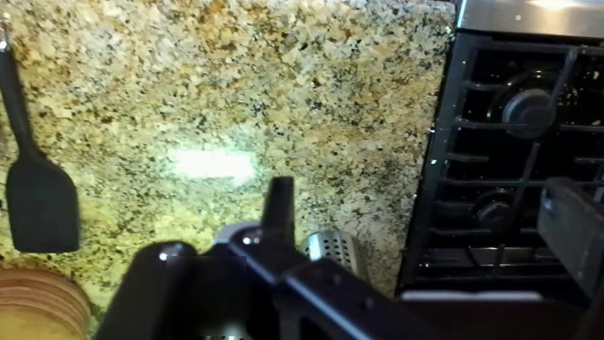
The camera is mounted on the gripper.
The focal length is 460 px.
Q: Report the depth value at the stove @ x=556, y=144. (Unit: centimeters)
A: The camera is 69.8 cm from the stove @ x=556, y=144.
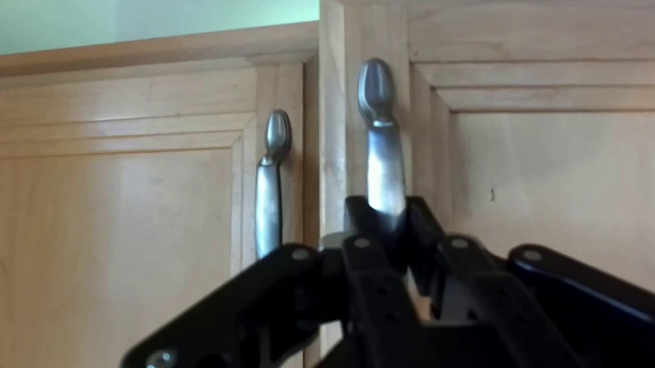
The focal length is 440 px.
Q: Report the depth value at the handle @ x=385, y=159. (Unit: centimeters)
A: The camera is 16.9 cm from the handle @ x=385, y=159.
